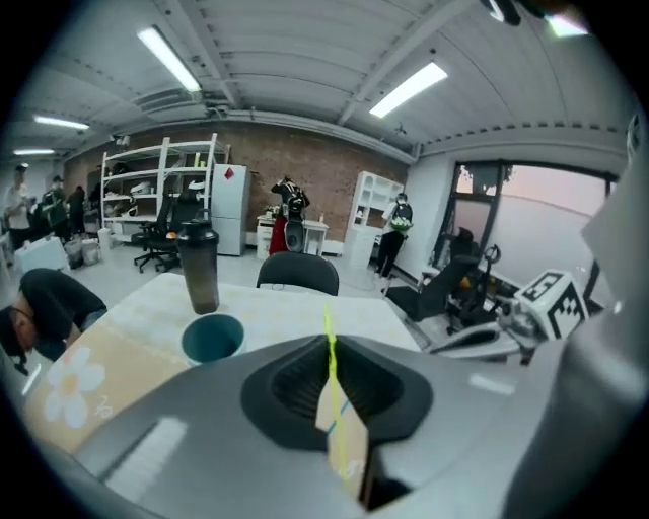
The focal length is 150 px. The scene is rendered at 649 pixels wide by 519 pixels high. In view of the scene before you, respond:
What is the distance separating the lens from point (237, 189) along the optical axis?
6.622ft

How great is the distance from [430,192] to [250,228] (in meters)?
3.64

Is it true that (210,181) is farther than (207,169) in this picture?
Yes

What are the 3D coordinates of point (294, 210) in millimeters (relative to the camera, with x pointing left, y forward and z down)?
(494, 2080, -692)

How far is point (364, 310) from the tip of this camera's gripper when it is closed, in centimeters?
36.2

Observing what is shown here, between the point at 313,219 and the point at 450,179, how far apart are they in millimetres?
2844

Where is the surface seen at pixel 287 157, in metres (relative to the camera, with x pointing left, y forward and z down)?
(0.790, 2.514, -1.910)

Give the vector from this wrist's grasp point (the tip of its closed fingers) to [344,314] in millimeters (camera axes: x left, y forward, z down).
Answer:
(-33, 301, 102)

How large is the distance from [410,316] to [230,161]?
3571 millimetres

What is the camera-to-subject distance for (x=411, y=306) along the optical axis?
115.8 cm

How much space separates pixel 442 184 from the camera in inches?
90.68

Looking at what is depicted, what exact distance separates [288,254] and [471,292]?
211.8 centimetres

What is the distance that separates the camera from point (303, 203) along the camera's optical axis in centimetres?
210.9

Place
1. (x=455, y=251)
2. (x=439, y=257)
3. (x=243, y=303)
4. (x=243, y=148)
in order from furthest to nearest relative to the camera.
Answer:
(x=439, y=257) > (x=243, y=148) > (x=455, y=251) > (x=243, y=303)

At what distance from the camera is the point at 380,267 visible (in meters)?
2.81

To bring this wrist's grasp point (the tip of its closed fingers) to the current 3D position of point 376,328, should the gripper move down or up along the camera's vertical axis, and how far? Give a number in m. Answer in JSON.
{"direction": "down", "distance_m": 0.132}

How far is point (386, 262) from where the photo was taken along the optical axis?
271.5 cm

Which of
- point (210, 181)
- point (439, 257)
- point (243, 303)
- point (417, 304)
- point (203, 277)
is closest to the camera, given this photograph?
point (203, 277)

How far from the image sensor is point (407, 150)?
2.89m

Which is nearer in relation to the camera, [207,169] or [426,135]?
[207,169]

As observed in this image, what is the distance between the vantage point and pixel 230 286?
16.45 inches

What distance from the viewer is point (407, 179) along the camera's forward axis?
3191 mm

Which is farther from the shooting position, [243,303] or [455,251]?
[455,251]

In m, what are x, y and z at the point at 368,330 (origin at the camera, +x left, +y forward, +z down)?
(-0.100, 0.364, 0.184)

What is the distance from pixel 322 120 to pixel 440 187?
8.574ft

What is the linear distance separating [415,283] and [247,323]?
324.0cm

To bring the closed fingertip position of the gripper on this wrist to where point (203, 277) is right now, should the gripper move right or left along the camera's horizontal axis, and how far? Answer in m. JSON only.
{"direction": "left", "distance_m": 0.280}
